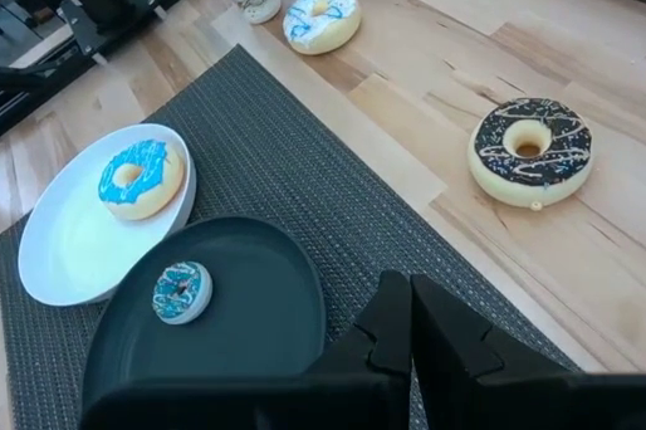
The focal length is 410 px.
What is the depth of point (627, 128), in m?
0.29
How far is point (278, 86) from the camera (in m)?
0.43
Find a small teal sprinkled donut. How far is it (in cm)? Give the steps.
Position in the image: (182, 291)
Edge pixels: (182, 262), (182, 323)
Size in the image = 323 - 262 = 61 px
Real size ≈ 4.9 cm
Depth = focal length · real size / size in the image = 410 · 4.9 / 61 = 32.9 cm
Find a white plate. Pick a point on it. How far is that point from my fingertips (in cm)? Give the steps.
Where the fingertips would meet: pixel (409, 289), depth ≈ 10.9 cm
White plate: pixel (82, 247), depth ≈ 39.8 cm
Forward = object depth - fingertip depth = 39.8 - 10.9 = 28.9 cm
Right of the fingertips ≈ -29.3 cm
Down from the fingertips ≈ 0.9 cm
Total distance = √(forward² + right² + down²) = √(28.9² + (-29.3)² + 0.9²) = 41.2 cm
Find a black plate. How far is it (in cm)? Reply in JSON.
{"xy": [255, 336], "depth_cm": 29.3}
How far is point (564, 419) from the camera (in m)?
0.04
